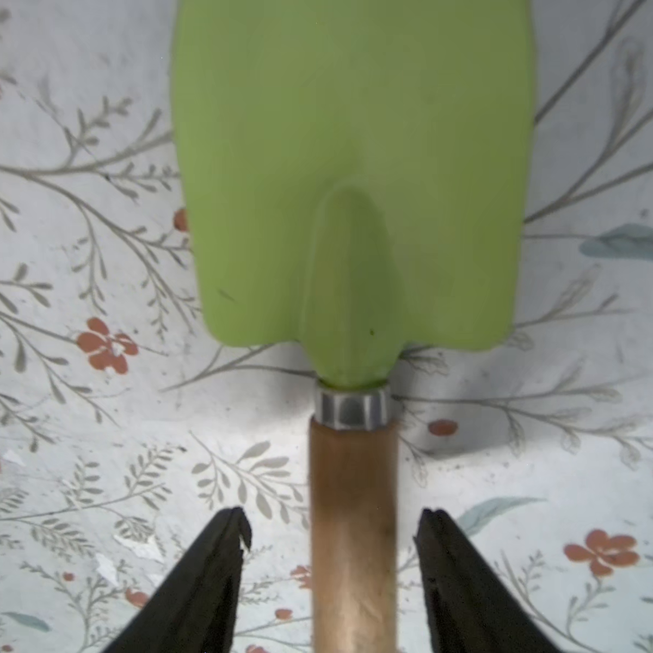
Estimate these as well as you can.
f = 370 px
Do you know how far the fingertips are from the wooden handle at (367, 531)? About 0.010 m straight-line.
